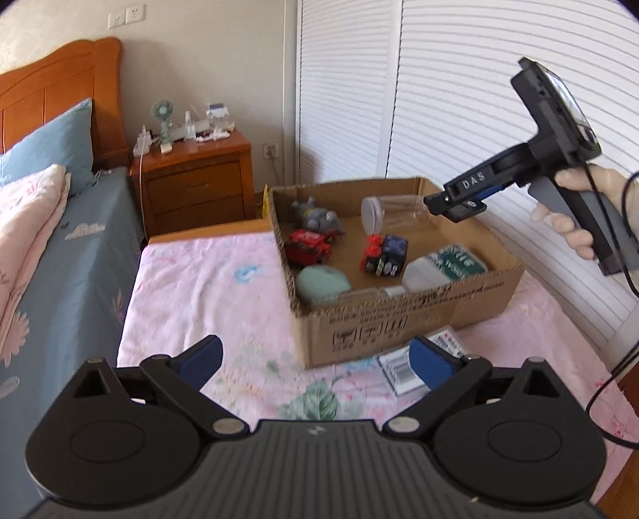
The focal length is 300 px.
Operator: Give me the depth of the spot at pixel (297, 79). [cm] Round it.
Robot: It's roughly 126 centimeters from the lens.
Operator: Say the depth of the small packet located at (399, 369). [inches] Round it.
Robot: 10 inches, roughly.
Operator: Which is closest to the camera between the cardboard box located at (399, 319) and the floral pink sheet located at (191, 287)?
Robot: Going with the cardboard box.
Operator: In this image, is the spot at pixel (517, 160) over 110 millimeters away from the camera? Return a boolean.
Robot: True
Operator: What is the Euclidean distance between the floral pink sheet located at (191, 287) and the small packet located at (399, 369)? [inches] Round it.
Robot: That's roughly 10 inches.
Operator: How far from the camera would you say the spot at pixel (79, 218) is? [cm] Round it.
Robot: Roughly 67 centimeters.
